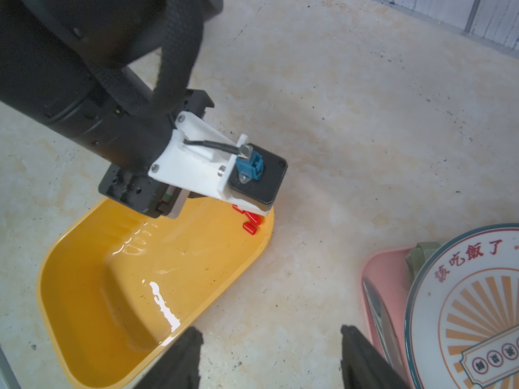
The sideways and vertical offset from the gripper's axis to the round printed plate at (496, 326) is 8.1 in right and 3.7 in down.
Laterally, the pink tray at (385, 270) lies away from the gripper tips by 4.8 in right.
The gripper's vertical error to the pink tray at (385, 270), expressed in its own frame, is 3.0 in down.
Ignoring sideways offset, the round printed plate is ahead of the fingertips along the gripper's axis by 2.9 in.
